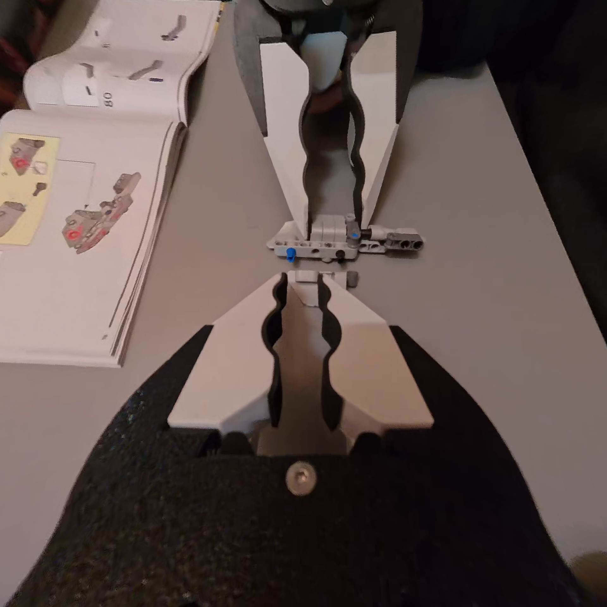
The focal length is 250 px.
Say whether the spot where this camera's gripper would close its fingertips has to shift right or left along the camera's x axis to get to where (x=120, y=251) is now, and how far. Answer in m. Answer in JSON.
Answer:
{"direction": "left", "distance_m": 0.125}

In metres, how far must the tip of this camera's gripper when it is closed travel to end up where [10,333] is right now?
0.18

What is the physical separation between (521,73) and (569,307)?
0.25 metres

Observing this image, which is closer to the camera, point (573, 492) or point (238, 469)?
point (238, 469)

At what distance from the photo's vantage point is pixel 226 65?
244 millimetres

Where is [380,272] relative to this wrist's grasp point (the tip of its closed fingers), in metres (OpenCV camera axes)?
(0.053, -0.007, 0.023)

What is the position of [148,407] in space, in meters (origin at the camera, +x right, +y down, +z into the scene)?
(-0.041, 0.027, 0.067)

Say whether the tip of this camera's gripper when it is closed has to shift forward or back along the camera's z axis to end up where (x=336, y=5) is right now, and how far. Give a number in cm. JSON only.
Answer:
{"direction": "back", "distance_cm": 2.9}

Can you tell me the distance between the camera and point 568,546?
0.13 m

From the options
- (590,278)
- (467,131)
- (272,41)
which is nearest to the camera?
(272,41)

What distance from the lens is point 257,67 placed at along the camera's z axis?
13.4 cm

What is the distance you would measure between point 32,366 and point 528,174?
0.37 m

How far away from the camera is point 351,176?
0.20 metres

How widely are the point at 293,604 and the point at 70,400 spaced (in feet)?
0.56

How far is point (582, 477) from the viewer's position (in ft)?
0.45

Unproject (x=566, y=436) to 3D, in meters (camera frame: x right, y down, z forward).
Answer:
(0.148, 0.075, 0.143)

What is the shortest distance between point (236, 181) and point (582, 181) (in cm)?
25.7

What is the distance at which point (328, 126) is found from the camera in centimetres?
22.0

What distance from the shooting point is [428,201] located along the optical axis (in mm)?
196

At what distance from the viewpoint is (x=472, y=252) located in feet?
0.60

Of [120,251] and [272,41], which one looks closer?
[272,41]

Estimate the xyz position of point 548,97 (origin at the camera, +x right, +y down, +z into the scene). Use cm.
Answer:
(20.9, -17.6, 21.7)

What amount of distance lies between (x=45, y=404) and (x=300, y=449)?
0.476ft

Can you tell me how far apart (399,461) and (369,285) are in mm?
128

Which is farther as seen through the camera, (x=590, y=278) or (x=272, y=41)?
(x=590, y=278)

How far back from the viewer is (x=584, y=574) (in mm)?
123

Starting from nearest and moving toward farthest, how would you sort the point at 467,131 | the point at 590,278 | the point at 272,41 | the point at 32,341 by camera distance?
the point at 272,41 → the point at 32,341 → the point at 590,278 → the point at 467,131
